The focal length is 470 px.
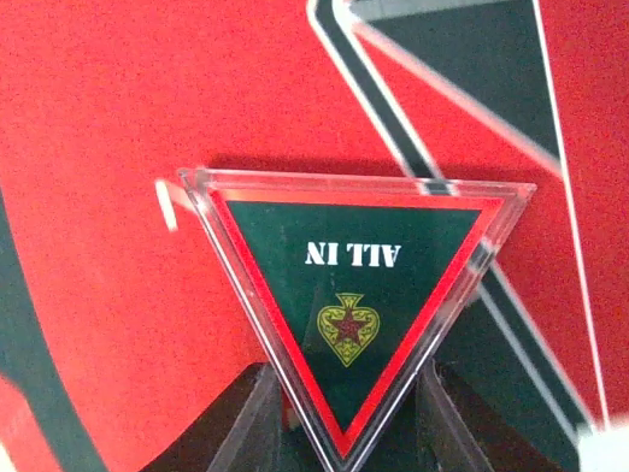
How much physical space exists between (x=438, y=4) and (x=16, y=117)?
9.6 cm

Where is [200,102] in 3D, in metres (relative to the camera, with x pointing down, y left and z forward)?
(-0.029, 0.025, 0.102)

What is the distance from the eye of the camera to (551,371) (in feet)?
0.321

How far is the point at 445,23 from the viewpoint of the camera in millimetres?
97

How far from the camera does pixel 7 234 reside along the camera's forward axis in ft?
0.352

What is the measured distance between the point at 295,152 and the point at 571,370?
7.5cm

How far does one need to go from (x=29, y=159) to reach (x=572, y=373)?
127 millimetres

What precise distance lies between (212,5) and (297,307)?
0.222 ft

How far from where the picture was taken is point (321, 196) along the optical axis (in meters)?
0.095

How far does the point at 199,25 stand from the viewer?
0.335 feet

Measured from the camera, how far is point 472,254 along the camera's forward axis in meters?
0.093

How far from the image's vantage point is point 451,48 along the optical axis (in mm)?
98

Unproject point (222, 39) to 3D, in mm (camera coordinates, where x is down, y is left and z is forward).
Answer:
(-43, 20, 102)

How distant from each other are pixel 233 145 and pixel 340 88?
1.03 inches

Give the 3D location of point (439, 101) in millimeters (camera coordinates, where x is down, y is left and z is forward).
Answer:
(-29, -27, 98)

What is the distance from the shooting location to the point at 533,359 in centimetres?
9.8

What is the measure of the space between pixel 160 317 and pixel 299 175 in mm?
43

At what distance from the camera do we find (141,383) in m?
0.105
